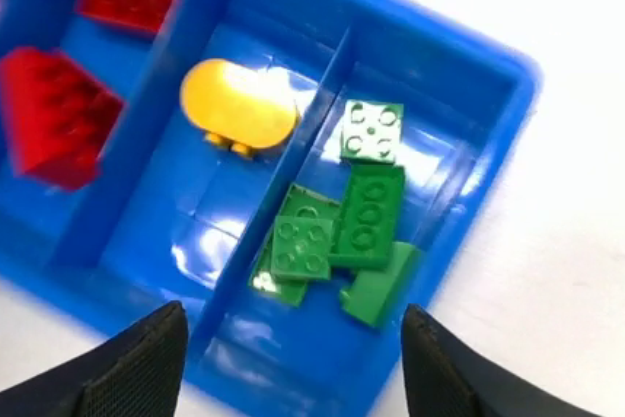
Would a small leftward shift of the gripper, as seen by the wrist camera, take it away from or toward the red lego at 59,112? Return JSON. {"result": "toward"}
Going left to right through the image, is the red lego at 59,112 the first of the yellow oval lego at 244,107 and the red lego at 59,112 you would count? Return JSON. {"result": "yes"}
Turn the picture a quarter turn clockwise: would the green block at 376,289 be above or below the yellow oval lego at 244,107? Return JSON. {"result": "below"}
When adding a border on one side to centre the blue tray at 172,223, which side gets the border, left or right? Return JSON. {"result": "left"}
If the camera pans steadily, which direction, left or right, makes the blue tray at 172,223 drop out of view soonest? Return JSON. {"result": "right"}
